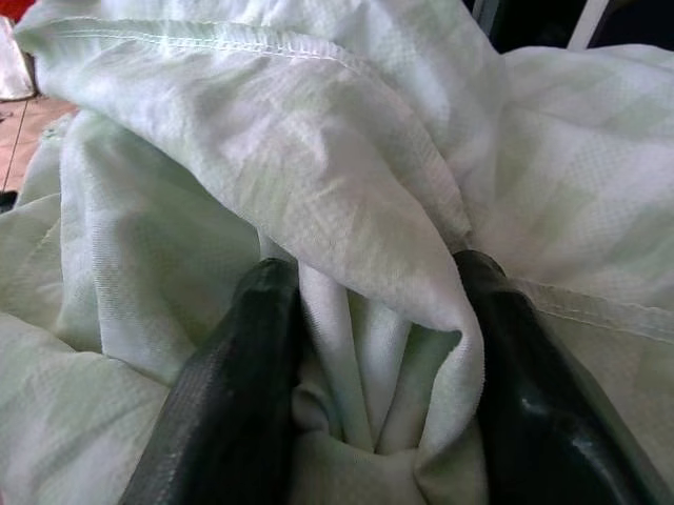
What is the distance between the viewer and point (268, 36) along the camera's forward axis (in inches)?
4.21

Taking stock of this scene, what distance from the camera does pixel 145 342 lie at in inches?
3.10

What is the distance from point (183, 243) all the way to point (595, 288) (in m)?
0.091

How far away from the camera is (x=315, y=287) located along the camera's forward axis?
7.1 cm

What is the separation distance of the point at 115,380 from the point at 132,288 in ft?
0.056

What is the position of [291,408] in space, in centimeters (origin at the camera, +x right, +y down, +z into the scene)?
(-0.7, 2.4, 6.4)

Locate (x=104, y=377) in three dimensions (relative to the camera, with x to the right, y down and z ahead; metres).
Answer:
(-0.044, 0.024, 0.080)

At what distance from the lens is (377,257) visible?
0.068 m

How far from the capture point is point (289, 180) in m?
0.075

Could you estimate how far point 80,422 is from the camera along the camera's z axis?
7.6 cm

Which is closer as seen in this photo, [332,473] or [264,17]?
[332,473]

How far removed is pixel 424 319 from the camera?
0.074 m

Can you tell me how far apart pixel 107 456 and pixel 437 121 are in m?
0.090

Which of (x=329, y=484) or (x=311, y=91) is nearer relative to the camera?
(x=329, y=484)

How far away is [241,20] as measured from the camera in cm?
10.3

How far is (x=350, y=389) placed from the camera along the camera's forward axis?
0.224 ft

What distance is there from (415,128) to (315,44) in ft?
0.114

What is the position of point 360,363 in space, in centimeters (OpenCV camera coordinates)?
(0.4, 2.0, 7.2)

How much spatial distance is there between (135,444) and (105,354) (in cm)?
2.6

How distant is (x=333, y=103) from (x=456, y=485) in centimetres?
7.4
